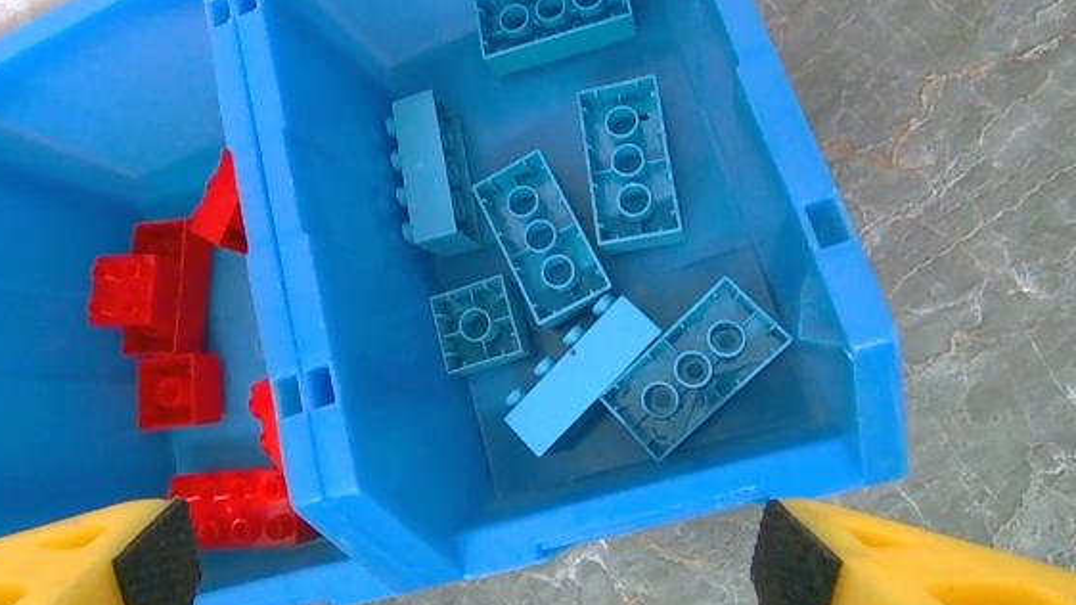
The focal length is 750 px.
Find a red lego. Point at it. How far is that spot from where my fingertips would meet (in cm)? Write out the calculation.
Where the fingertips would meet: at (474, 533), depth ≈ 9.3 cm
Red lego: at (240, 508), depth ≈ 31.4 cm
Forward = object depth - fingertip depth = 31.4 - 9.3 = 22.1 cm
Right of the fingertips ≈ -9.8 cm
Down from the fingertips ≈ 7.3 cm
Total distance = √(forward² + right² + down²) = √(22.1² + (-9.8)² + 7.3²) = 25.3 cm
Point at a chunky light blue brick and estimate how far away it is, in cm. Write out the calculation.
Position in the image: (724, 339)
Opposite edges: (629, 430), (759, 308)
Size in the image = √((759 - 629)² + (430 - 308)²) = 178 px
Real size ≈ 6.3 cm
Depth = focal length × real size / size in the image = 750 × 6.3 / 178 = 26.5 cm
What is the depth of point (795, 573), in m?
0.08
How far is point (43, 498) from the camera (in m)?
0.28
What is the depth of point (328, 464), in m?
0.21
